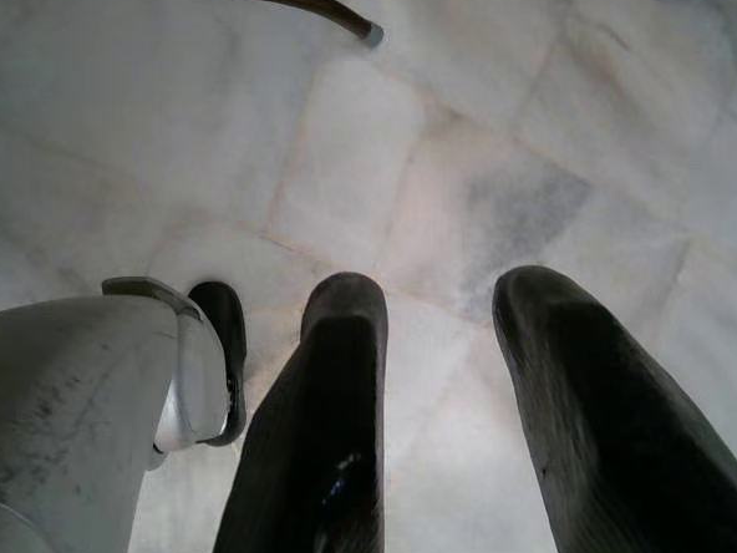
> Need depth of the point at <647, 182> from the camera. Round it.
~71cm
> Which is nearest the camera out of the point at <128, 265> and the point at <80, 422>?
the point at <80, 422>
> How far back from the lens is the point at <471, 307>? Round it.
~66cm
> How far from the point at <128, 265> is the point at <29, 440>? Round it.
~51cm
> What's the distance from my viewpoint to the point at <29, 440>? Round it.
~12cm
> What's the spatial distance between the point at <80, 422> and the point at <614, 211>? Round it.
~72cm
